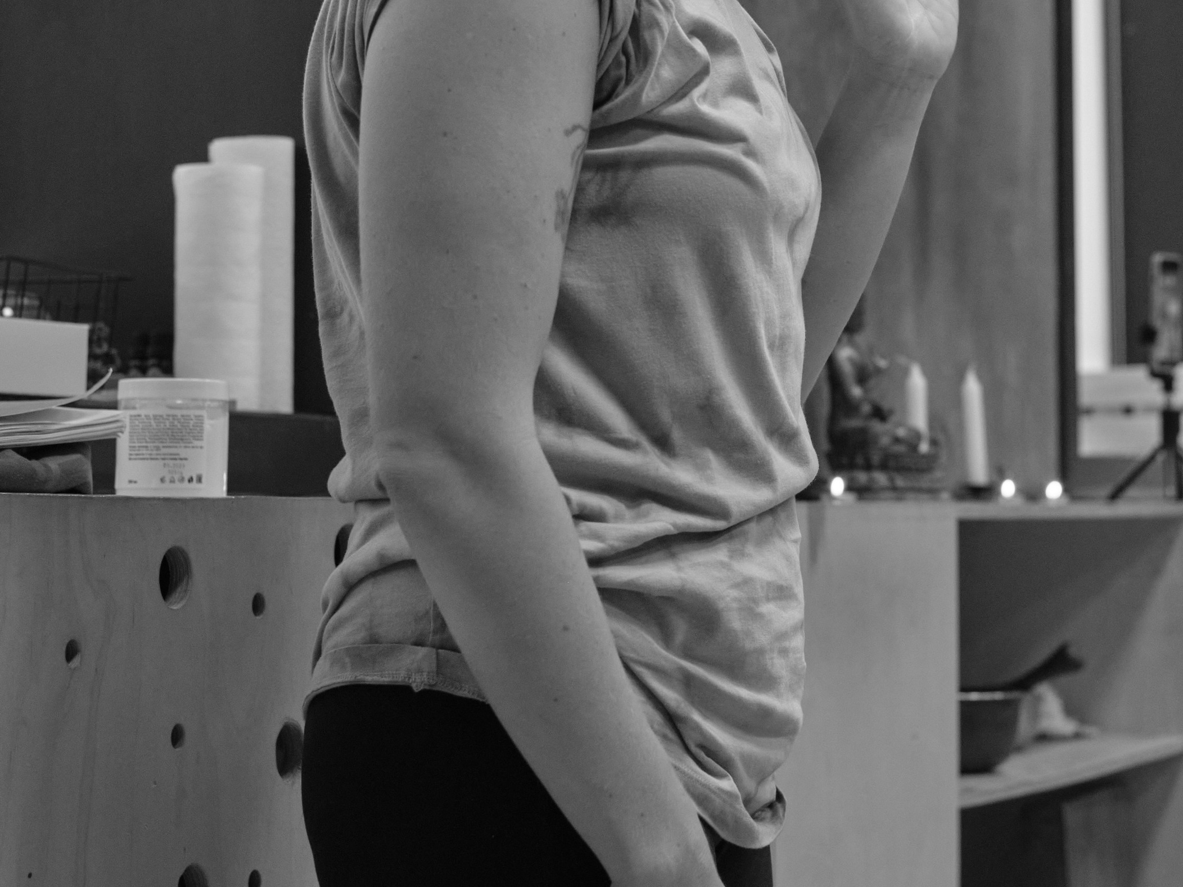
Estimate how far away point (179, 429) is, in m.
1.925
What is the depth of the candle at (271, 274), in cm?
276.0
